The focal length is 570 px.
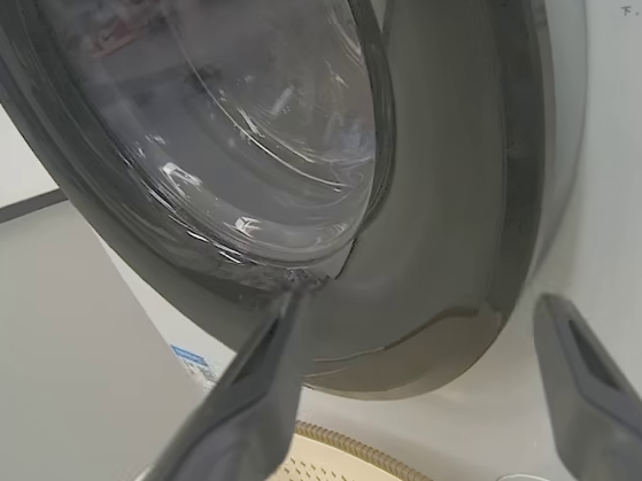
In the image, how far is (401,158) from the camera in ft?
0.69

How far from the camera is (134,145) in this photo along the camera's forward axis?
447 millimetres

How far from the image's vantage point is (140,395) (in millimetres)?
812

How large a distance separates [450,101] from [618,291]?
0.399 feet

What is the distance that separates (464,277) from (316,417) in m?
0.31

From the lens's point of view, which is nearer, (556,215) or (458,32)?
(458,32)

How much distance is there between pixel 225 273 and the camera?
1.343 feet

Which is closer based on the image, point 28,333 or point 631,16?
point 631,16

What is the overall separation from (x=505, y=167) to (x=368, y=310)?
12.4cm

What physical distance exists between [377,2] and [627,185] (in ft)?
0.38

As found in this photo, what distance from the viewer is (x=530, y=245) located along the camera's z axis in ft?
0.68

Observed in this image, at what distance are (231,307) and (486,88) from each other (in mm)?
274

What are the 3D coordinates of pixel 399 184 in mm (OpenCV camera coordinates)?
(31, -23, 220)

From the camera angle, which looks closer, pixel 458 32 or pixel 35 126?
pixel 458 32

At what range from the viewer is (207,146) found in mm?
422

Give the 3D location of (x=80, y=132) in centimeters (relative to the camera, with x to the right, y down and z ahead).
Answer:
(-17.9, -8.2, 44.5)

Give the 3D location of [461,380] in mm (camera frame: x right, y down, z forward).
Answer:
(88, 88, 346)

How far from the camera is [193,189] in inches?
17.16

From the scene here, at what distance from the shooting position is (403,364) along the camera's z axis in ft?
0.96

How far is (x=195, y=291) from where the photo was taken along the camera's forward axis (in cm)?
42.6

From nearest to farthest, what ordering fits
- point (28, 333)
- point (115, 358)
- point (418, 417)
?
point (418, 417)
point (115, 358)
point (28, 333)

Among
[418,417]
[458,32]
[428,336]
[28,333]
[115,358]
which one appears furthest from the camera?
[28,333]
